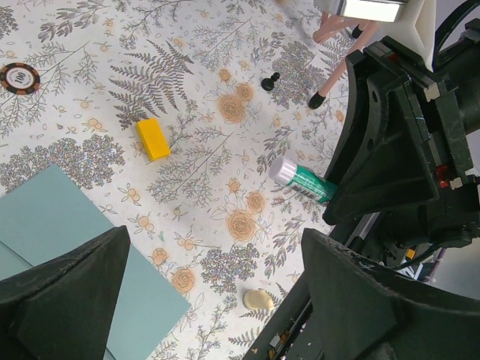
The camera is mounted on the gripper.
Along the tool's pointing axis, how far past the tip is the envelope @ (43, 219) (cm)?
About 12.2 centimeters.
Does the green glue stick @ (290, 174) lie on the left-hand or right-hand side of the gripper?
For the green glue stick @ (290, 174), it's right.
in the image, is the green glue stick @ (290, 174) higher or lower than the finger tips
In the image, the green glue stick @ (290, 174) appears higher than the finger tips.
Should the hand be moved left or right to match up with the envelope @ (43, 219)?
The answer is left.
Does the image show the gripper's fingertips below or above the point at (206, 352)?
In the image, the gripper's fingertips are above the point at (206, 352).
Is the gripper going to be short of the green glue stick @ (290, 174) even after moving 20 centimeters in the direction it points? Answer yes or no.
No.
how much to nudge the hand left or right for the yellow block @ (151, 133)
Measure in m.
About 0.081 meters left.
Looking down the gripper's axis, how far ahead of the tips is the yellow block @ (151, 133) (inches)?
9.5 inches in the pointing direction.
